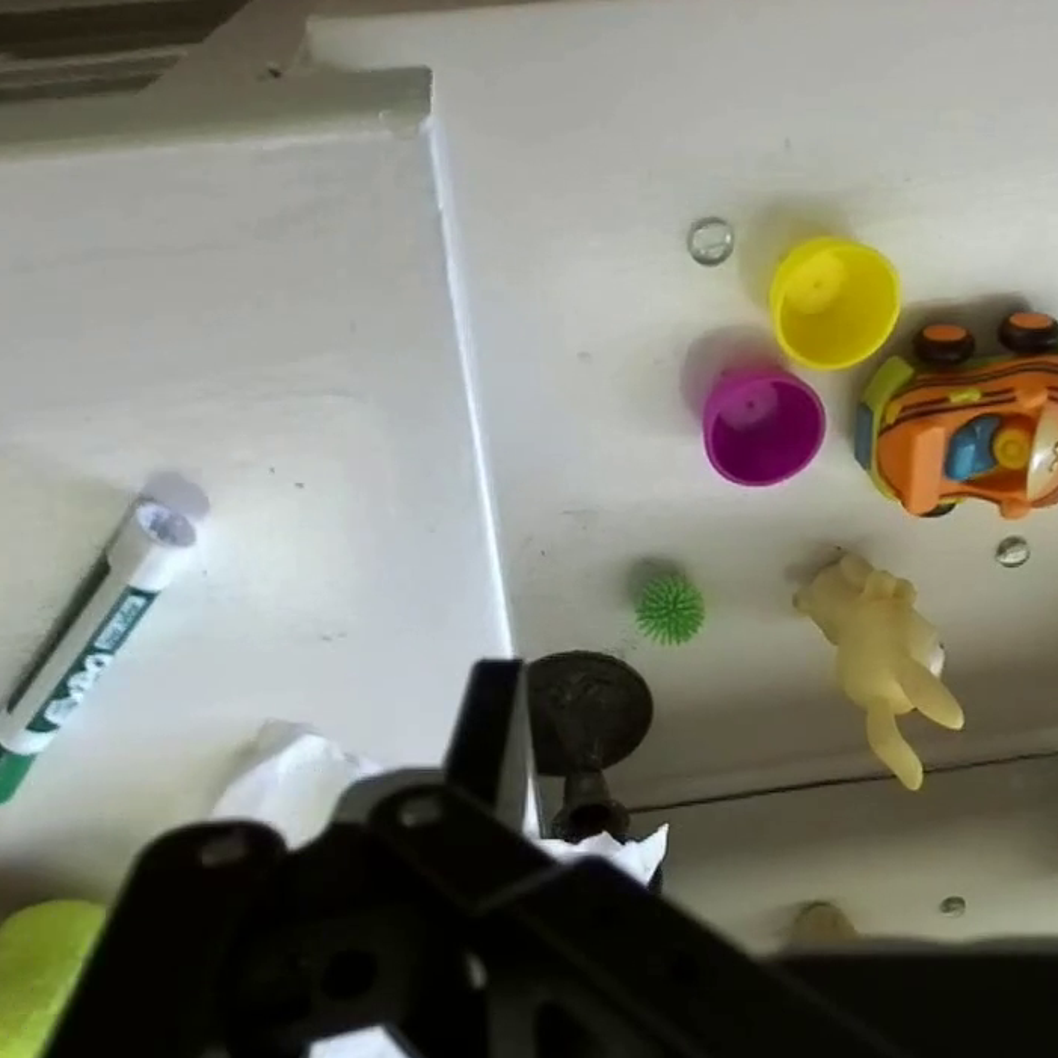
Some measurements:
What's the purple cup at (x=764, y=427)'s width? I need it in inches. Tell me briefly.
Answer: A grasp on the purple cup at (x=764, y=427) requires a jaw opening of about 2.4 inches.
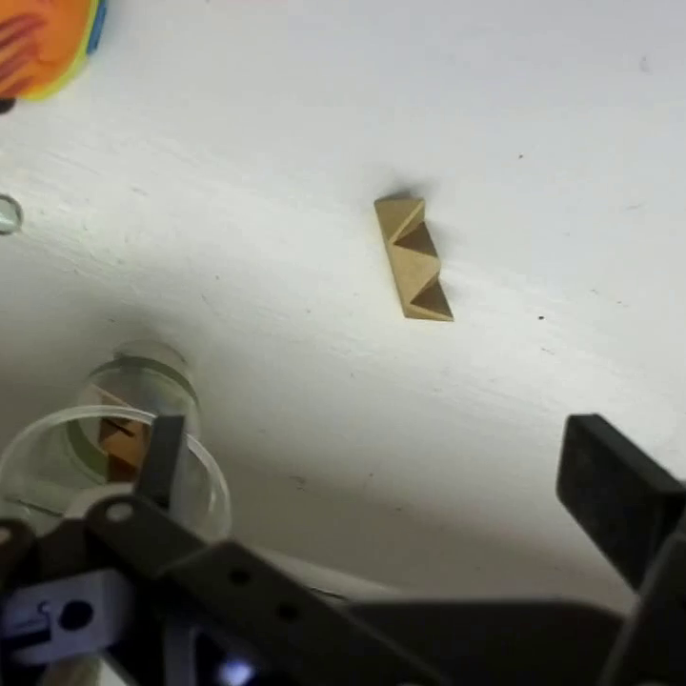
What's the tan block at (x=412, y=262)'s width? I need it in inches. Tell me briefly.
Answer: A grasp on the tan block at (x=412, y=262) requires a jaw opening of about 0.9 inches.
